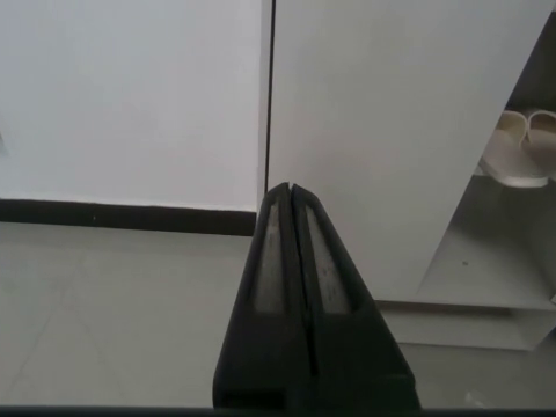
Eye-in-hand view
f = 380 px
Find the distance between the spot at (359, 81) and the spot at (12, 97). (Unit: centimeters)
approximately 58.4 cm
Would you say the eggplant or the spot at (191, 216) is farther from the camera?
I don't see an eggplant.
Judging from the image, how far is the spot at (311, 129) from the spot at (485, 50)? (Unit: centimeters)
approximately 16.1 cm
